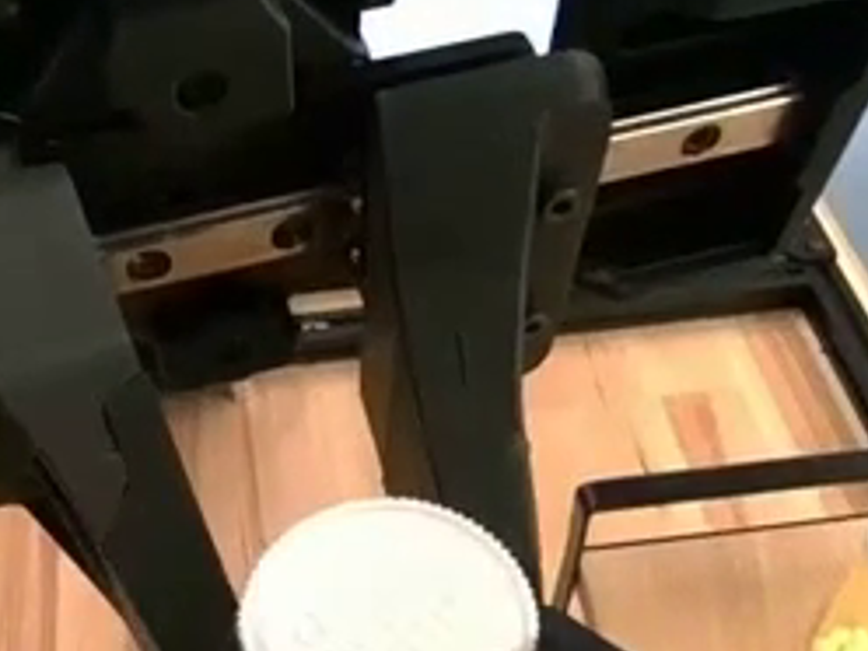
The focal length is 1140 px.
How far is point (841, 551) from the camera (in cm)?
35.1
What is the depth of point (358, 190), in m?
0.140
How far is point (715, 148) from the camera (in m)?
0.153
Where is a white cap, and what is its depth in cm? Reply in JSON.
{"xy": [386, 621], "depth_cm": 9.8}
